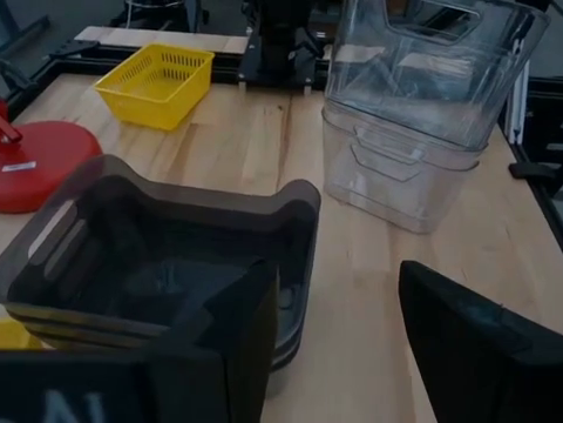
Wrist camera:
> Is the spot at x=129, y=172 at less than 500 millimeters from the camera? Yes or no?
yes
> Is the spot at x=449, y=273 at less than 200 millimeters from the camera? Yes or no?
no
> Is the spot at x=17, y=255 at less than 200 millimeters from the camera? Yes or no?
no
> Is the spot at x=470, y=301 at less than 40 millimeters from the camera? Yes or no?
no
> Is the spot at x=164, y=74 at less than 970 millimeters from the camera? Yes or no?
yes
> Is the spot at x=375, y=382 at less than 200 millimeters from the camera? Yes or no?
no
